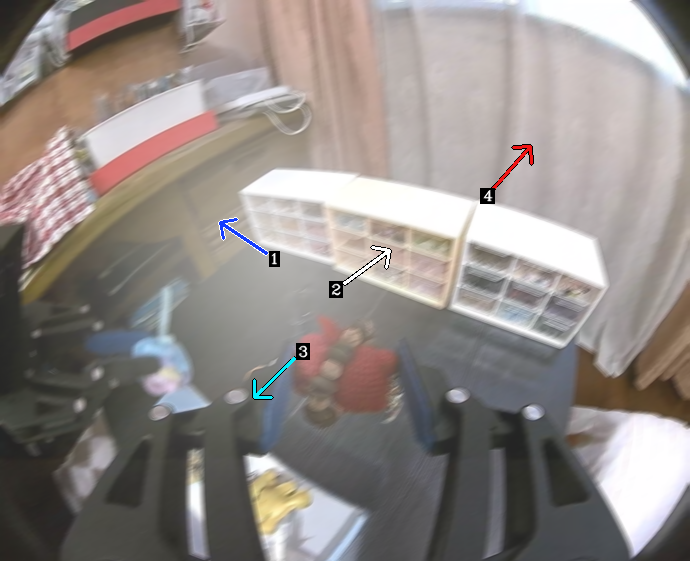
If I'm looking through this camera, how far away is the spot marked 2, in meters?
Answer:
Around 0.342 metres.
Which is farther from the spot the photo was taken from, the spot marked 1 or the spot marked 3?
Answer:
The farther one is the spot marked 1.
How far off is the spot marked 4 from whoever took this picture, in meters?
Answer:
Close to 0.529 metres.
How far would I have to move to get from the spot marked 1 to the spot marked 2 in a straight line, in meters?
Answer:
They're about 0.424 metres apart.
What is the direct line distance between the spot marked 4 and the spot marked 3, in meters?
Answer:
Around 0.806 metres.
